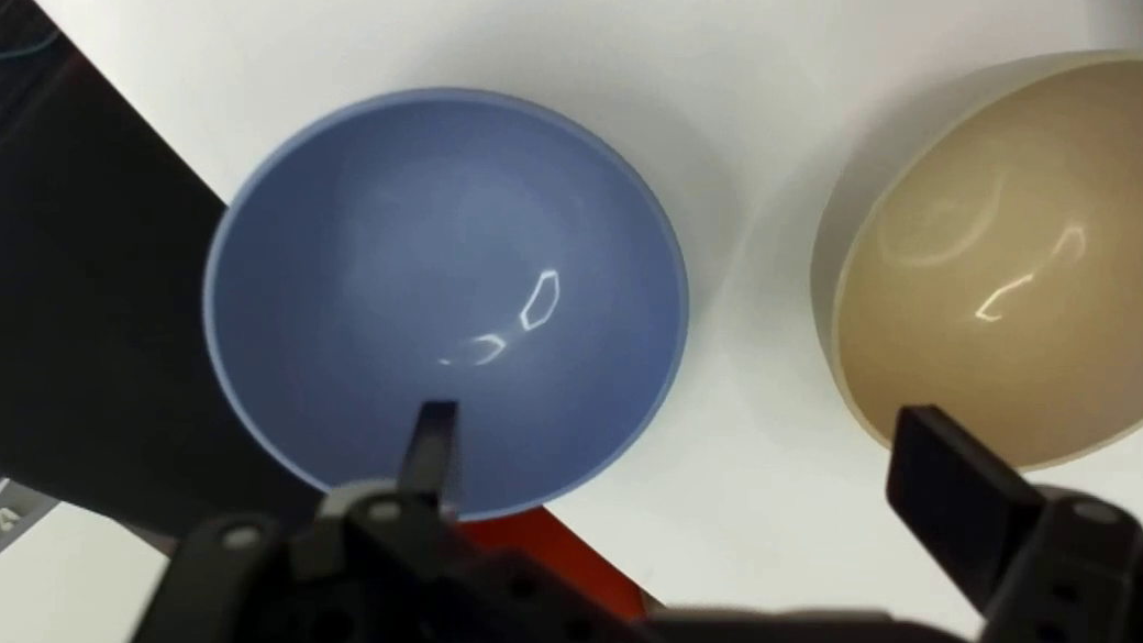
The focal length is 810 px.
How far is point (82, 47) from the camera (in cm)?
27.7
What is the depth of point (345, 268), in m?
0.301
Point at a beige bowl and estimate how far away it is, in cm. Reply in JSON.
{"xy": [1052, 252], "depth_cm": 31.3}
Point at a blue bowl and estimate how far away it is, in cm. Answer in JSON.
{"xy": [439, 263], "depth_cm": 31.4}
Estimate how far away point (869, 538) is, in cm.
40.8
